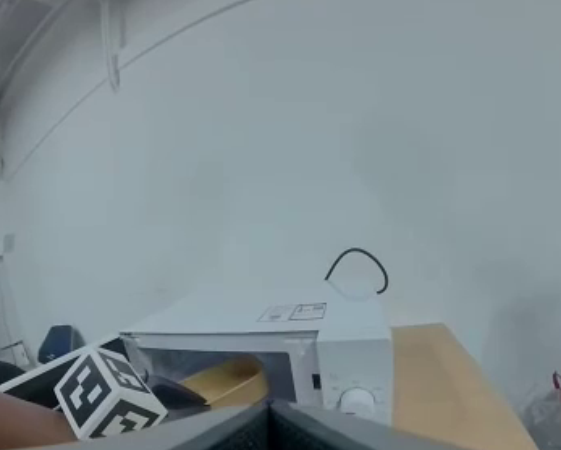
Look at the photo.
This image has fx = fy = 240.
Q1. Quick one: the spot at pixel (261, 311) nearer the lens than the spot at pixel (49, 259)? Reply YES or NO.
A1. YES.

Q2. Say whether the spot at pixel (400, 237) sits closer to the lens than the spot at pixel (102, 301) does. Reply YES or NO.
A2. YES.

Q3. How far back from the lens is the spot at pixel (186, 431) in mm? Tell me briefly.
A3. 62mm from the camera.

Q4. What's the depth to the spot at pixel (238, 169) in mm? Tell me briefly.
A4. 872mm, roughly.

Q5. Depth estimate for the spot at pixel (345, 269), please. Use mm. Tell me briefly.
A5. Looks like 778mm.

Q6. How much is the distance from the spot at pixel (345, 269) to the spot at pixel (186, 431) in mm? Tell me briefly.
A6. The distance is about 760mm.

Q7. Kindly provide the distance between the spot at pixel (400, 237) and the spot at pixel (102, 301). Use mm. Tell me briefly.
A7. Somewhere around 1431mm.

